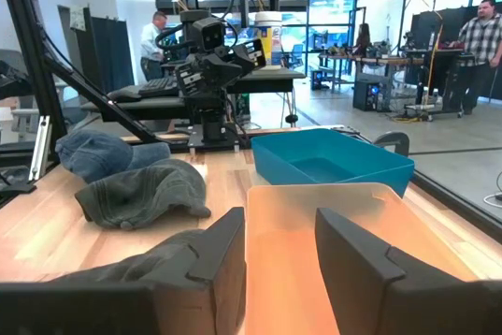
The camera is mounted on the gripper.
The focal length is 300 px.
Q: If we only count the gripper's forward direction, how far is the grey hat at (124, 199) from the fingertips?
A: 12.6in
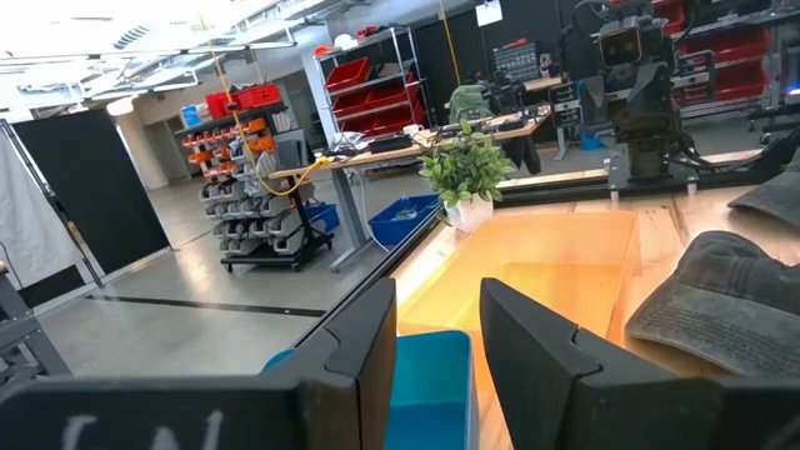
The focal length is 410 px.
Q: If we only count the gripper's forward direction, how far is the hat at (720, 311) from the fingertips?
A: 7.4in
